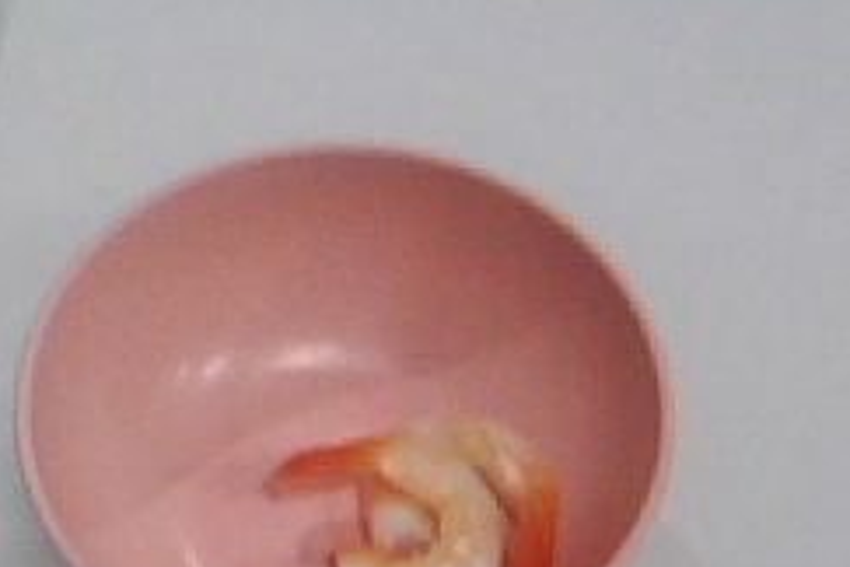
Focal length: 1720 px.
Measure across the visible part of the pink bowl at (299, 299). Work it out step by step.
True span ~ 13.3 cm
Edge pixels: (39, 507), (636, 305)
Span in pixels = sqrt((636 - 39)**2 + (507 - 305)**2) = 630 px
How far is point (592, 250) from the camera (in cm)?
37.5
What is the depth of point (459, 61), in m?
0.488
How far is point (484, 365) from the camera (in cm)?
40.4
